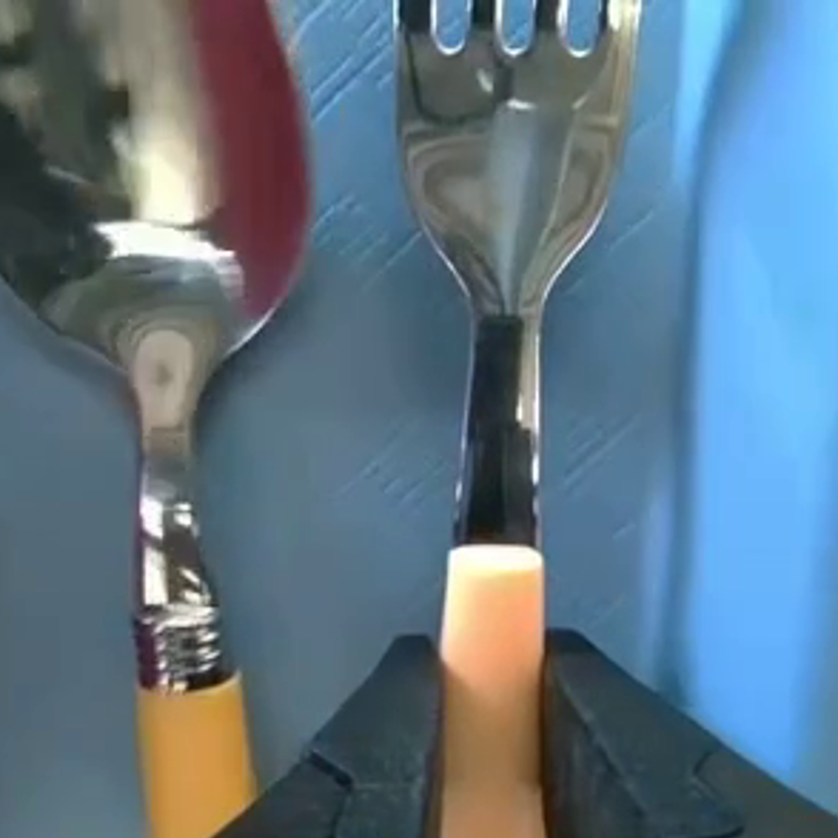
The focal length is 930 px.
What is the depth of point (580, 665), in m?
0.095
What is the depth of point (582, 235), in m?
0.097
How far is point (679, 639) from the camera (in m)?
0.111
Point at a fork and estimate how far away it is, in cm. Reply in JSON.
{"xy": [508, 112], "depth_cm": 9.4}
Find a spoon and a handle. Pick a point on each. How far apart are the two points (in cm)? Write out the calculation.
Spoon: pixel (115, 112), depth ~ 9.5 cm
Handle: pixel (192, 722), depth ~ 11.4 cm
Offset across the image ~ 6.7 cm
Depth offset = 11.4 - 9.5 = 1.9 cm
Straight-line distance = sqrt(offset across the image**2 + depth offset**2) = sqrt(6.7**2 + 1.9**2) = 7.0 cm
